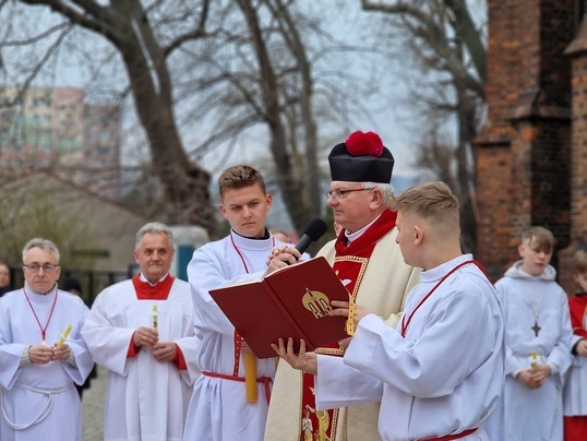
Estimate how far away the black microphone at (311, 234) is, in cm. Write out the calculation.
Opposite edges: (323, 220), (297, 250)
Real size across the view ≈ 17.3 cm
Size in pixels = √((323 − 297)² + (250 − 220)²) = 40 px
Focal length ≈ 1080 px
Distance = focal length × real size ÷ size in pixels = 1080 × 17.3 ÷ 40 = 467.1 cm
